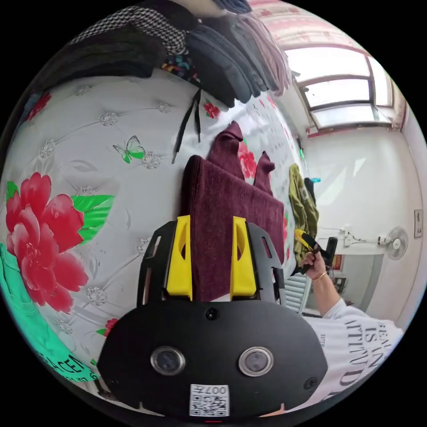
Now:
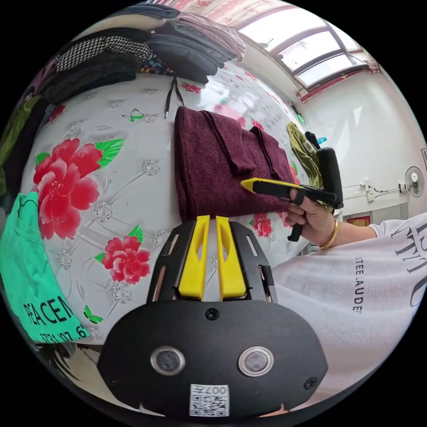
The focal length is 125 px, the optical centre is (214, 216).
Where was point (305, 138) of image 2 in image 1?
[303, 184]
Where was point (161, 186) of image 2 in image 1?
hidden
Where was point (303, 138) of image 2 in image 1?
[301, 183]
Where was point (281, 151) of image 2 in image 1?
[281, 206]
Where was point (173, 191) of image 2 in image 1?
hidden
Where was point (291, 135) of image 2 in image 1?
[291, 180]
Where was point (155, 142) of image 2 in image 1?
[156, 207]
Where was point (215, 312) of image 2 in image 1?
on the gripper
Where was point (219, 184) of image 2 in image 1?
[219, 271]
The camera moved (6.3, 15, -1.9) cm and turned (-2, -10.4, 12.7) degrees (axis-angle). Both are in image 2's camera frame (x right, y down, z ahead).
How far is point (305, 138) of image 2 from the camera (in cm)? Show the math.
In image 1: (303, 184)
Lens distortion: too large to triangulate
Depth ≈ 68.2 cm
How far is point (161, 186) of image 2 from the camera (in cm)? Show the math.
In image 1: hidden, so can't triangulate
Depth ≈ 21.3 cm
